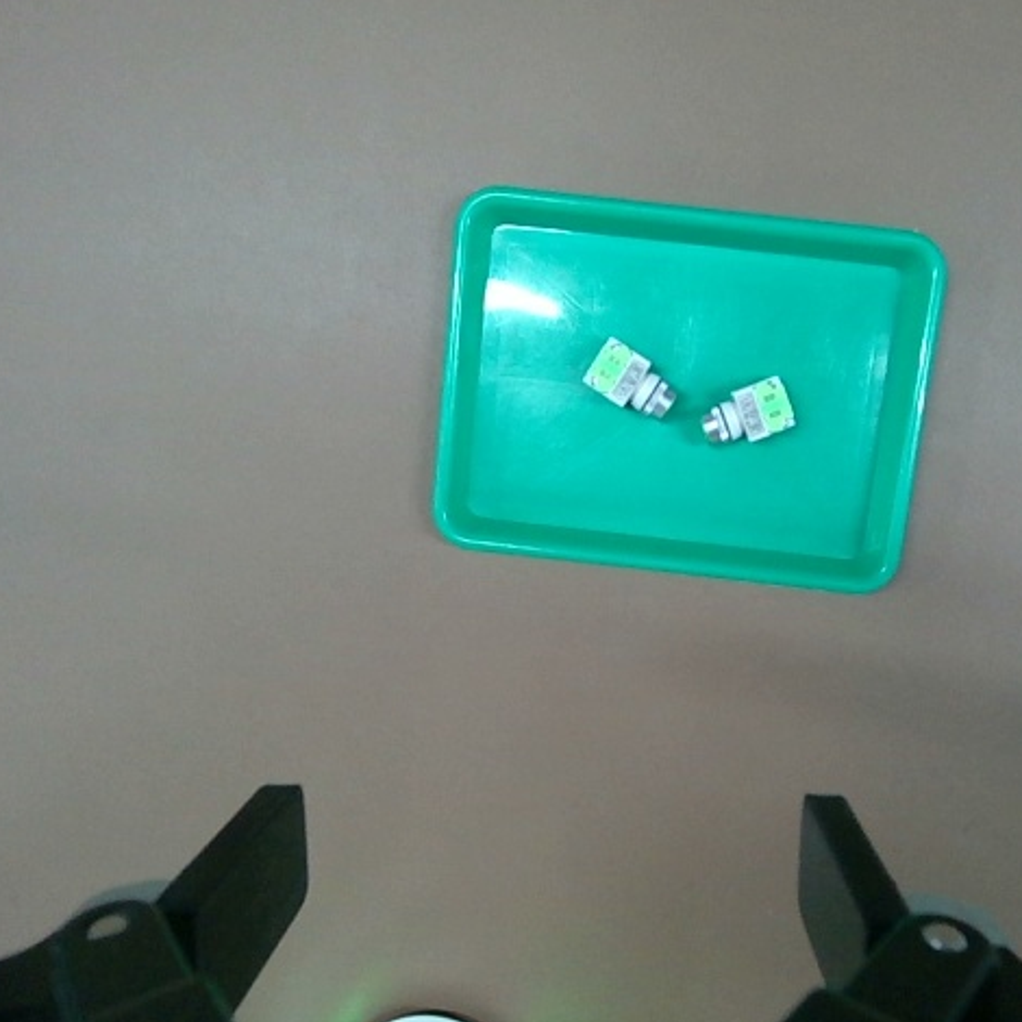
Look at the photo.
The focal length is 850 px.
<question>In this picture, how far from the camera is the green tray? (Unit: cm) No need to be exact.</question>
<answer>approx. 60 centimetres</answer>
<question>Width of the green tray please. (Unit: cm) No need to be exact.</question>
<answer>approx. 34 centimetres</answer>
